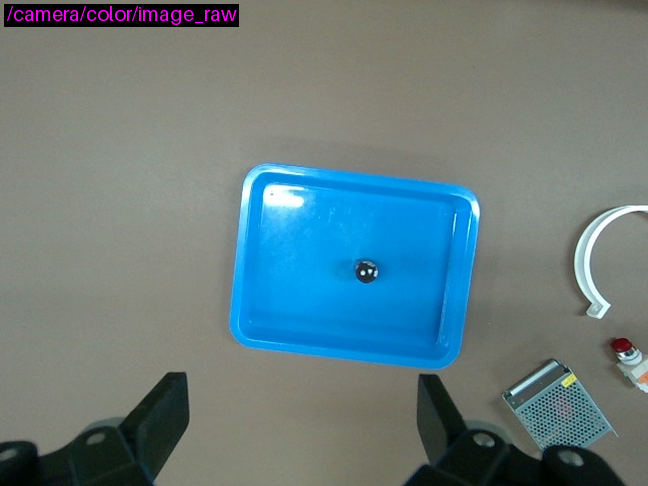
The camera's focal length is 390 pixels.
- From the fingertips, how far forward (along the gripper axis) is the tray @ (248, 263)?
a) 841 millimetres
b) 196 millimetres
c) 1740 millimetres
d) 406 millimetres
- d
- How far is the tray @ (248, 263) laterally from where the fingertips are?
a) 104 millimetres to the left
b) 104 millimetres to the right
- a
